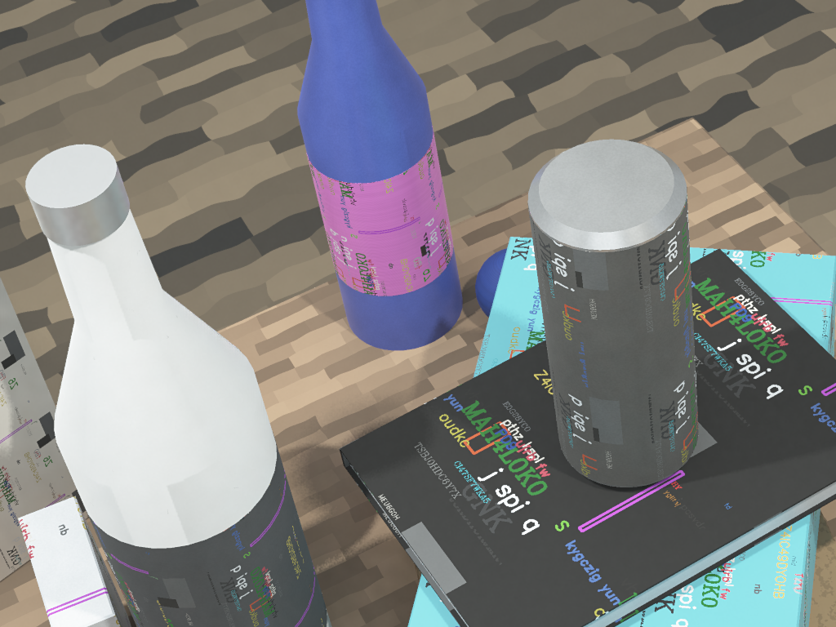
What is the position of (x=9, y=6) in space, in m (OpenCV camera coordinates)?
(-0.479, -0.359, 2.225)

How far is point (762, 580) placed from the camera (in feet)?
2.264

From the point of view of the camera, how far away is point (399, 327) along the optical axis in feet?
3.073

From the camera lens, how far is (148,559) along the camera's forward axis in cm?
70.1

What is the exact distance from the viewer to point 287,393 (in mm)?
940

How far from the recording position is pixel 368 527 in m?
0.876

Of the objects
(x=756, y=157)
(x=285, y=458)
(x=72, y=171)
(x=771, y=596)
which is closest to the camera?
(x=72, y=171)

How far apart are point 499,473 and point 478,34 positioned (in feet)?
4.573

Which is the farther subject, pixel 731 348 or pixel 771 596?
pixel 731 348

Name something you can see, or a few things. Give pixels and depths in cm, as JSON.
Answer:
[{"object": "bottle", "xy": [165, 426], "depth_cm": 66.0}]

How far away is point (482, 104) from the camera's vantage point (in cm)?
199.0

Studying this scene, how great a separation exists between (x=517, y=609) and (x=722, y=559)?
0.079 metres

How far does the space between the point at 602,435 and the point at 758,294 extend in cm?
12.0

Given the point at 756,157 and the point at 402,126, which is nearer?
the point at 402,126

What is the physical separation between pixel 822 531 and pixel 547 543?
6.24 inches

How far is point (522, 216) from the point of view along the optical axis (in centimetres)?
100.2

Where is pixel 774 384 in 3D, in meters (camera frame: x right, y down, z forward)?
(0.138, 0.028, 0.736)

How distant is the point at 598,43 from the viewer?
2.031 metres
